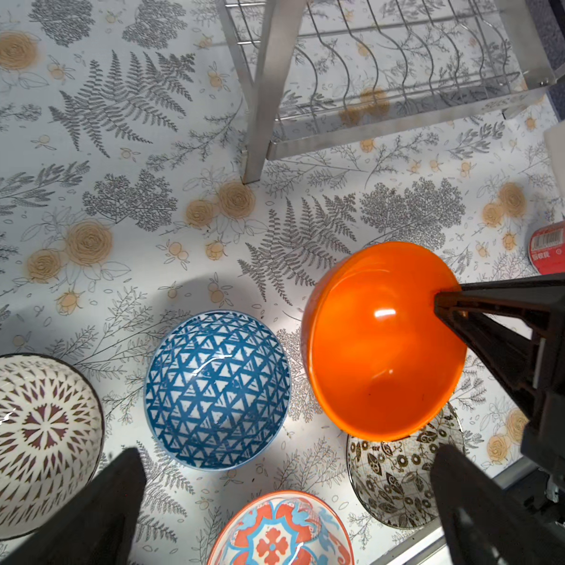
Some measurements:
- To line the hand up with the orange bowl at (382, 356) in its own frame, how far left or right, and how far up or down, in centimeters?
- 6.8 centimeters to the right / 5.6 centimeters down
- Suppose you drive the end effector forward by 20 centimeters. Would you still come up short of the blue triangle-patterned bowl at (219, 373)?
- No
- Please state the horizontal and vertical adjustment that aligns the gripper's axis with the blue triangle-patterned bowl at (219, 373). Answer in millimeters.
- 62 millimeters to the left / 122 millimeters down
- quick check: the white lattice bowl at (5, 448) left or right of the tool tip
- Left
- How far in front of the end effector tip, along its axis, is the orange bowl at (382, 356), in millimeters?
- 114 millimeters
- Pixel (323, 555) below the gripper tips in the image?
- Yes
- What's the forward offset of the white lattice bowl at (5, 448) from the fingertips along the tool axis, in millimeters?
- 106 millimeters
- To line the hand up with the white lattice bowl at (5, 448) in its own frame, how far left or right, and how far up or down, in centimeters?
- 22.1 centimeters to the left / 13.6 centimeters down
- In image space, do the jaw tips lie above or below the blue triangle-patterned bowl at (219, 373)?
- Below
